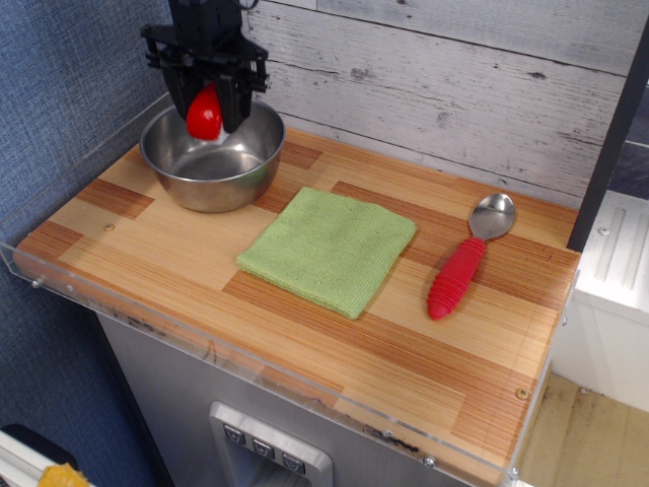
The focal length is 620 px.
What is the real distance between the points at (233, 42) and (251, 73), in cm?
2.5
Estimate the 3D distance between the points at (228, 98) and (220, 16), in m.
0.06
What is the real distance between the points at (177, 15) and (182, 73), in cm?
4.8
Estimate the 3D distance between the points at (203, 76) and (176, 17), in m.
0.05
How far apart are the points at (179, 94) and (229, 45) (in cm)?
5.9
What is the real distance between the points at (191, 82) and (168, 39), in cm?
4.0
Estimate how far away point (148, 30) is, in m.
0.45
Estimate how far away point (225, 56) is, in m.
0.42
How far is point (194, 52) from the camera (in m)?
0.43
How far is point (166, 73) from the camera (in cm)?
45.2
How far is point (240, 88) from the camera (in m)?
0.44
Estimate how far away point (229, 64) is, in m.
0.43
